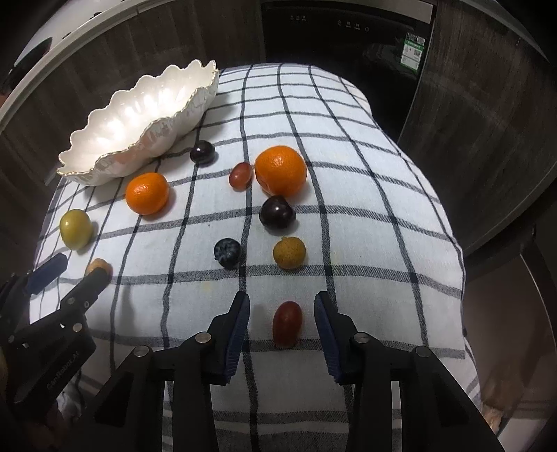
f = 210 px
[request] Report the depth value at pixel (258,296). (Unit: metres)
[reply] Roughly 0.146 metres from the viewpoint.
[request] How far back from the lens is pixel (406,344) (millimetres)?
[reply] It's roughly 109 millimetres from the lens.
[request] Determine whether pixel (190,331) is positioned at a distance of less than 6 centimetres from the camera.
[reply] No
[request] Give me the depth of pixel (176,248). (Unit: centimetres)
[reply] Looks like 16.8 centimetres.
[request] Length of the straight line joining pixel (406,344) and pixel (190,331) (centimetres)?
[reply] ~14.9 centimetres
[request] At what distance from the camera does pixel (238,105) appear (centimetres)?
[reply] Pixel (238,105) sits about 27.1 centimetres away.
